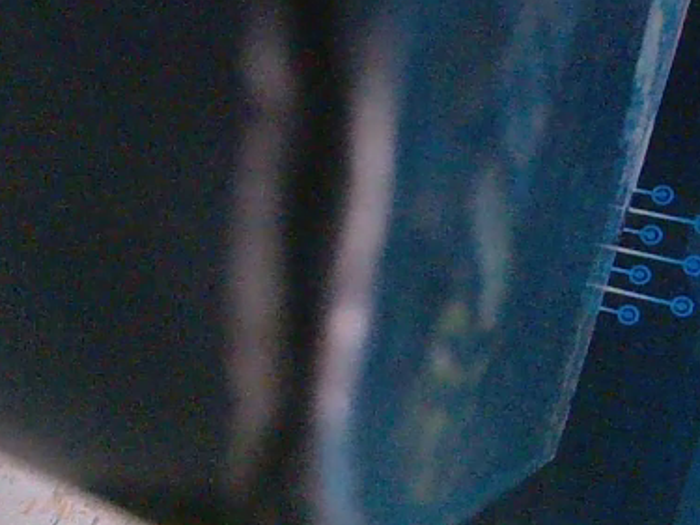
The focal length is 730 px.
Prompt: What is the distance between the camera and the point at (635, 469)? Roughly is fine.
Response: 65 cm.

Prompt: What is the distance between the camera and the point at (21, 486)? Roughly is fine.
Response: 11 cm.

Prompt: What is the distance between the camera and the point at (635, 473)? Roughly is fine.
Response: 64 cm.

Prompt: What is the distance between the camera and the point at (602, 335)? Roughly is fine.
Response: 67 cm.

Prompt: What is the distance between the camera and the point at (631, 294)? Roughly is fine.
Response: 67 cm.

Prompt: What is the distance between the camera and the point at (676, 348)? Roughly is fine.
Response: 65 cm.

